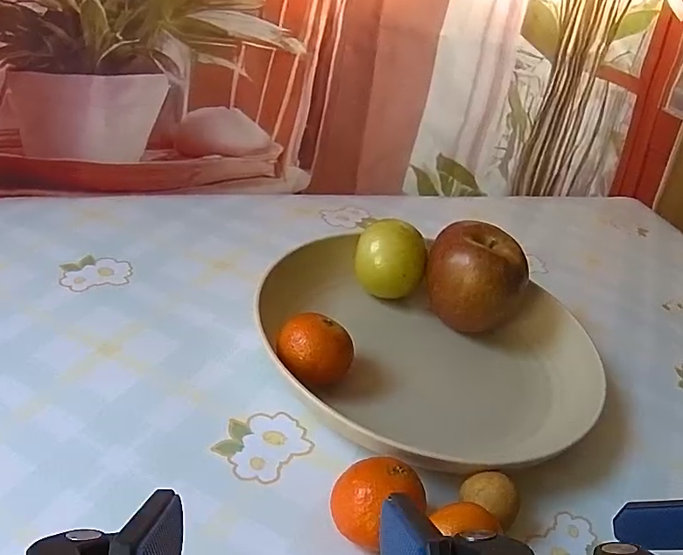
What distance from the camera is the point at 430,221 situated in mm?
527

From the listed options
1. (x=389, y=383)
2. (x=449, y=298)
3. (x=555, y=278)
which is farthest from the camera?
(x=555, y=278)

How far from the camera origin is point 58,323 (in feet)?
1.085

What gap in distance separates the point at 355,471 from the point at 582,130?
60.5 cm

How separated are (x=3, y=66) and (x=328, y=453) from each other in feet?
1.398

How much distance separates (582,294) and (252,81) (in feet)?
1.092

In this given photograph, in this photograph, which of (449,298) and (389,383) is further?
(449,298)

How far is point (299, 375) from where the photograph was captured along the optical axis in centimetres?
30.9

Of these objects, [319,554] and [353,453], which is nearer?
[319,554]

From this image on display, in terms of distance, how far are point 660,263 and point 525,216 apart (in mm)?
136

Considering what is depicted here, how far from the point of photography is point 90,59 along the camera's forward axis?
504mm

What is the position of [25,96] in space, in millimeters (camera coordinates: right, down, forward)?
(-265, -162, 503)

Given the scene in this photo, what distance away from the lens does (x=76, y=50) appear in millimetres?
496

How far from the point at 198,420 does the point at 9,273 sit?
0.166 m

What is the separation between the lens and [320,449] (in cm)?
29.5

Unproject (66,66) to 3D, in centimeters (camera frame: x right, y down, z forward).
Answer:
(-22.6, -18.4, 50.2)

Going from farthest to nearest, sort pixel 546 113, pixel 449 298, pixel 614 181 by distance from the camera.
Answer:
1. pixel 614 181
2. pixel 546 113
3. pixel 449 298

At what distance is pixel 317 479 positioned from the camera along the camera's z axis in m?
0.279

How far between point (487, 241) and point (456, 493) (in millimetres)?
153

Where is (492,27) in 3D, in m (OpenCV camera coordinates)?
(0.156, -0.256, 0.625)

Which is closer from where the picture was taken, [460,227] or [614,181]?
[460,227]

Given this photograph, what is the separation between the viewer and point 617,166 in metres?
0.769

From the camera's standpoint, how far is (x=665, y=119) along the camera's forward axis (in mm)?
759
